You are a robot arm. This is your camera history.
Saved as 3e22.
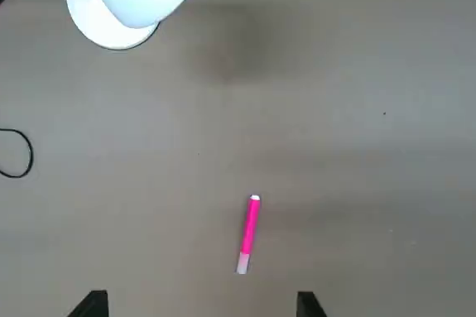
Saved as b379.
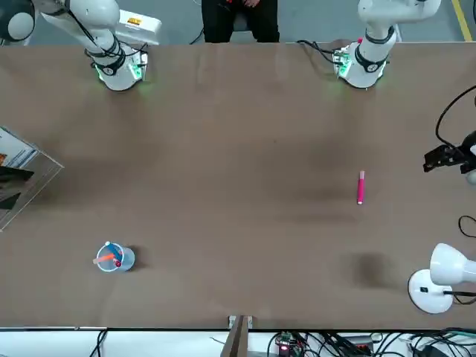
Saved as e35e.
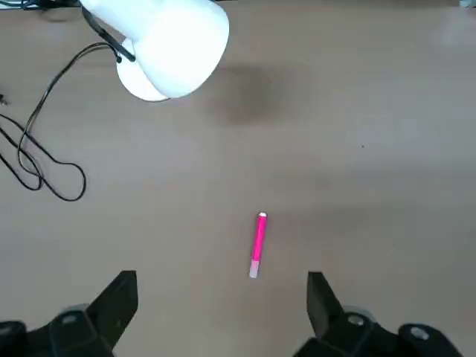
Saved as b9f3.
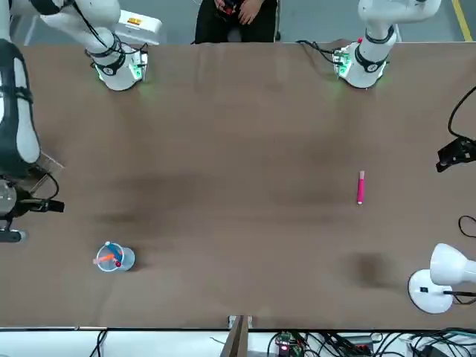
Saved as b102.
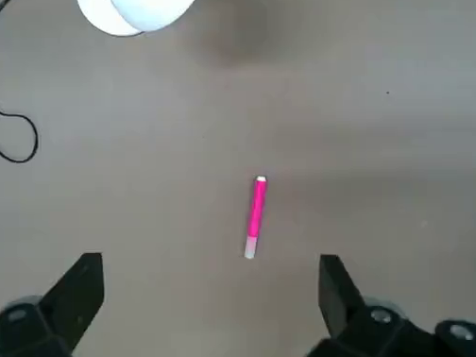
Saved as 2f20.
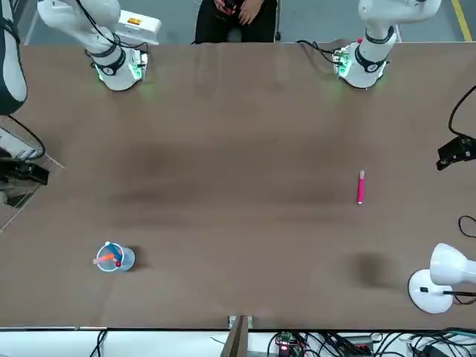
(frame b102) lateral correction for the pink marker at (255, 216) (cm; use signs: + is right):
4
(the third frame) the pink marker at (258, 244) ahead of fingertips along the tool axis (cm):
41
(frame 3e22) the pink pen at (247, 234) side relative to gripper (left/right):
right
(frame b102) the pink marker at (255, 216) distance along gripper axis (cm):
41
